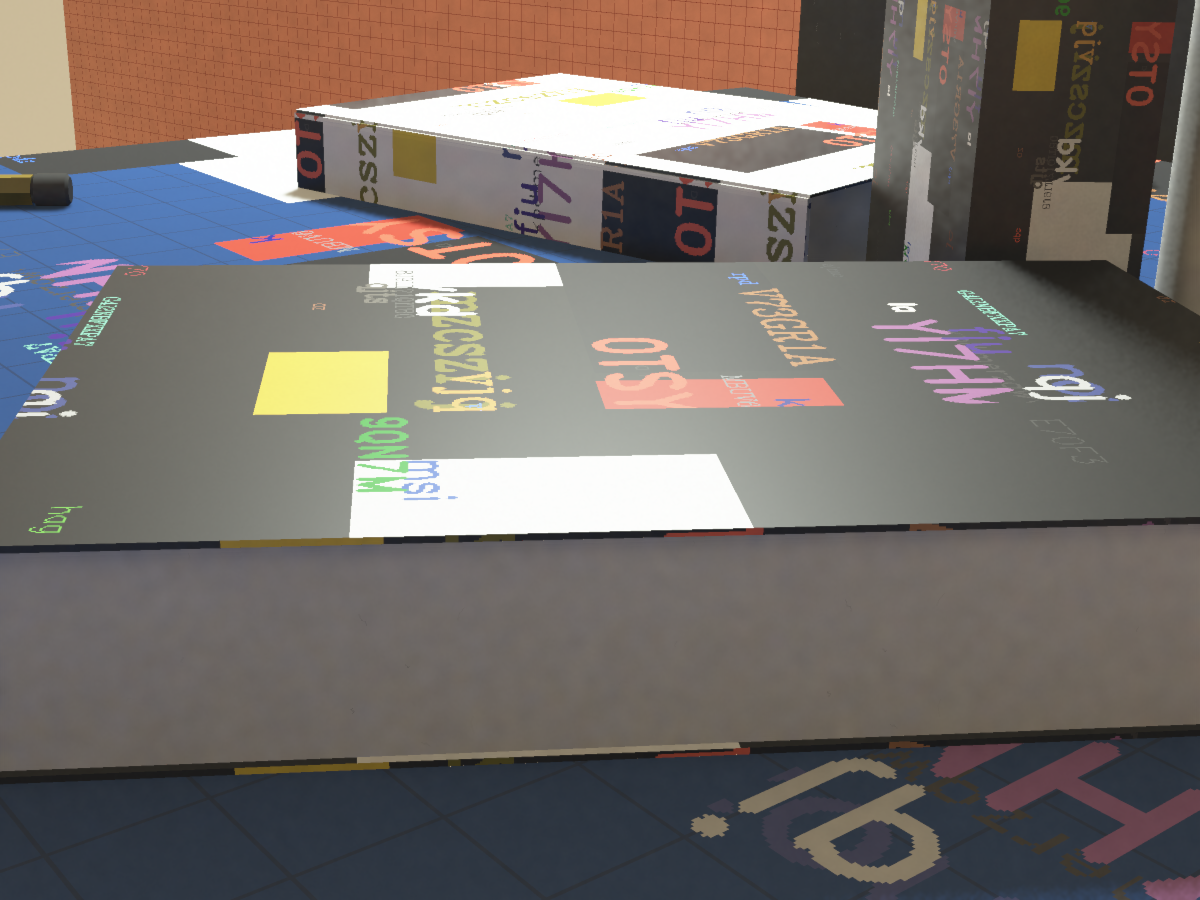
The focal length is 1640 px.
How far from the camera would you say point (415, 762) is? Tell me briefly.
The depth is 8.4 in.
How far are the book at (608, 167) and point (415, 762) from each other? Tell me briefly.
Just about 11.6 in.
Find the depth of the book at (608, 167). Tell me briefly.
18.8 in, roughly.
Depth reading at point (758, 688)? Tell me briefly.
I'd estimate 8.5 in.
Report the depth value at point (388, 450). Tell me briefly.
I'd estimate 9.0 in.
